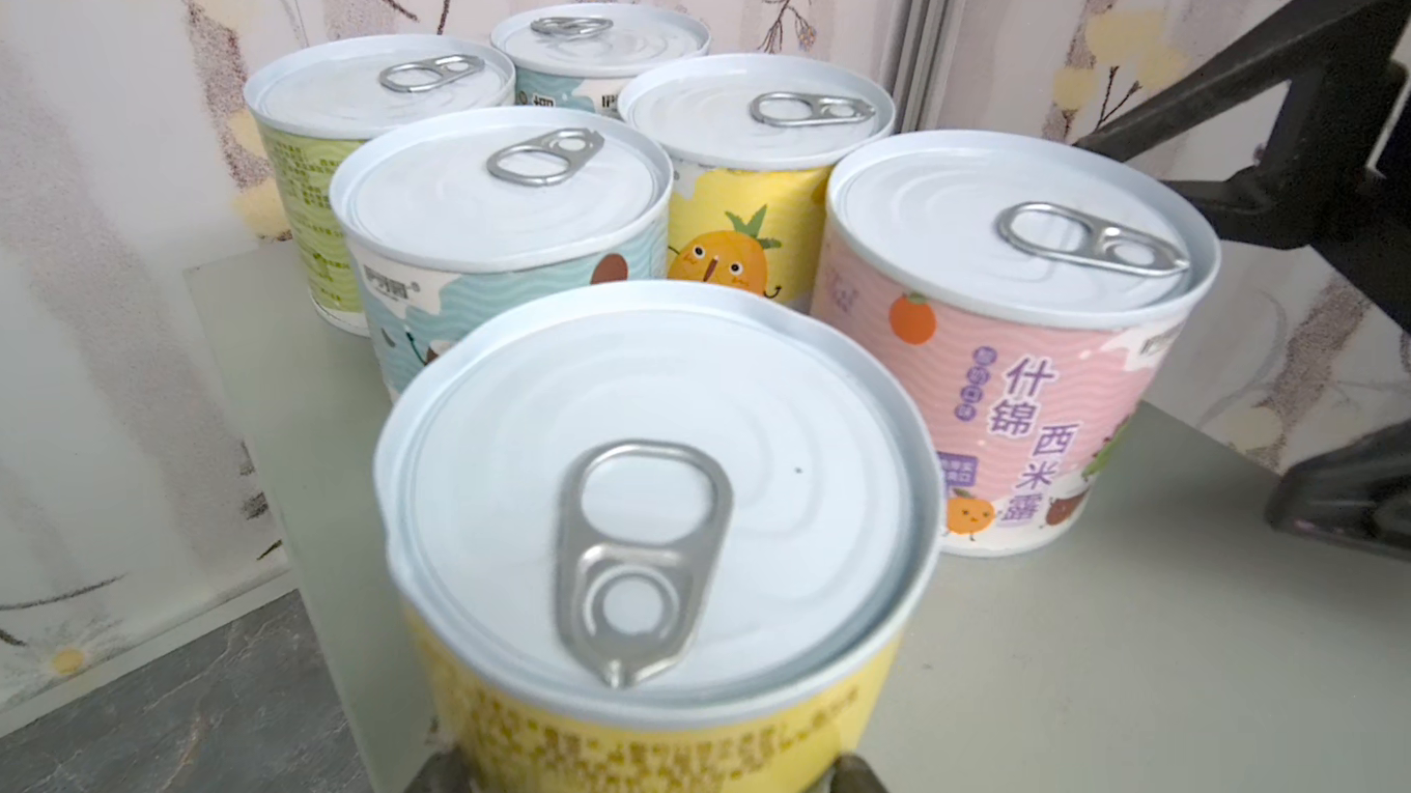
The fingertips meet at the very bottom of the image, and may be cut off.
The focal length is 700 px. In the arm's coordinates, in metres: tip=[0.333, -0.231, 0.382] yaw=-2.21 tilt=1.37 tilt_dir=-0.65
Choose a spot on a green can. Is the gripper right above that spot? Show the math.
Green can: pixel (344, 91)
Where the gripper would land: (640, 786)
Offset right in the image ≈ -0.084 m
Offset up in the image ≈ 0.164 m
Image right, in the arm's axes = (cos(yaw), sin(yaw)) = (cos(-2.21), sin(-2.21)) = (-0.597, -0.803)
Image up, in the arm's axes = (-sin(yaw), cos(yaw)) = (0.803, -0.597)
Move = offset right × image right + offset up × image up = -0.084 × (-0.597, -0.803) + 0.164 × (0.803, -0.597) = (0.182, -0.030) m
Goal = tip + move = (0.333, -0.231) + (0.182, -0.030) = (0.515, -0.261) m
Distance to move = √(0.182² + (-0.030)²) = 0.184 m
Lined up (within 0.02 m)? 0.184 ≥ 0.02, so no
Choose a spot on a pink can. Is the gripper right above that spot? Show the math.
Pink can: pixel (1014, 268)
Where the gripper would land: (640, 786)
Offset right in the image ≈ 0.071 m
Offset up in the image ≈ 0.072 m
Image right, in the arm's axes = (cos(yaw), sin(yaw)) = (cos(-2.21), sin(-2.21)) = (-0.597, -0.803)
Image up, in the arm's axes = (-sin(yaw), cos(yaw)) = (0.803, -0.597)
Move = offset right × image right + offset up × image up = 0.071 × (-0.597, -0.803) + 0.072 × (0.803, -0.597) = (0.015, -0.100) m
Goal = tip + move = (0.333, -0.231) + (0.015, -0.100) = (0.348, -0.331) m
Distance to move = √(0.015² + (-0.100)²) = 0.101 m
Lined up (within 0.02 m)? 0.101 ≥ 0.02, so no
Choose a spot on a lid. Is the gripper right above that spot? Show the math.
Lid: pixel (765, 113)
Where the gripper would land: (640, 786)
Offset right in the image ≈ 0.036 m
Offset up in the image ≈ 0.150 m
Image right, in the arm's axes = (cos(yaw), sin(yaw)) = (cos(-2.21), sin(-2.21)) = (-0.597, -0.803)
Image up, in the arm's axes = (-sin(yaw), cos(yaw)) = (0.803, -0.597)
Move = offset right × image right + offset up × image up = 0.036 × (-0.597, -0.803) + 0.150 × (0.803, -0.597) = (0.099, -0.118) m
Goal = tip + move = (0.333, -0.231) + (0.099, -0.118) = (0.432, -0.349) m
Distance to move = √(0.099² + (-0.118)²) = 0.154 m
Lined up (within 0.02 m)? 0.154 ≥ 0.02, so no
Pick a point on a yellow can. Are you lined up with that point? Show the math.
Yellow can: pixel (661, 480)
Where the gripper would land: (640, 786)
Offset right in the image ≈ 0.003 m
Offset up in the image ≈ 0.022 m
Image right, in the arm's axes = (cos(yaw), sin(yaw)) = (cos(-2.21), sin(-2.21)) = (-0.597, -0.803)
Image up, in the arm's axes = (-sin(yaw), cos(yaw)) = (0.803, -0.597)
Move = offset right × image right + offset up × image up = 0.003 × (-0.597, -0.803) + 0.022 × (0.803, -0.597) = (0.016, -0.016) m
Goal = tip + move = (0.333, -0.231) + (0.016, -0.016) = (0.349, -0.247) m
Distance to move = √(0.016² + (-0.016)²) = 0.023 m
Lined up (within 0.02 m)? 0.023 ≥ 0.02, so no
